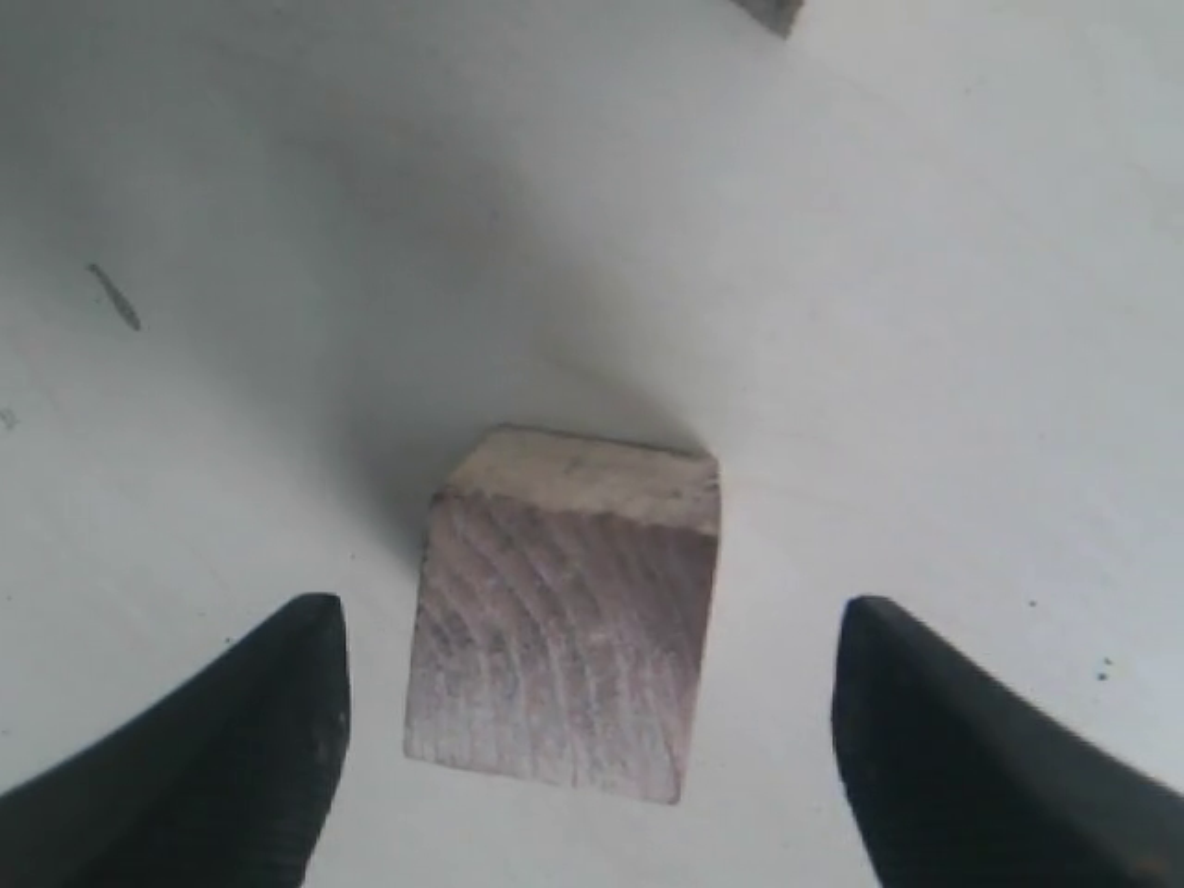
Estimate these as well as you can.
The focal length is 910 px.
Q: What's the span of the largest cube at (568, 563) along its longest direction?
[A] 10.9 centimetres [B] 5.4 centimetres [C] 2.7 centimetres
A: B
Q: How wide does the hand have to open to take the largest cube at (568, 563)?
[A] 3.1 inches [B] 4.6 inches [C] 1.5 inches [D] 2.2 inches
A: C
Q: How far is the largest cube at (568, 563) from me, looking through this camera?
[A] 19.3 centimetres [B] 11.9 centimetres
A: B
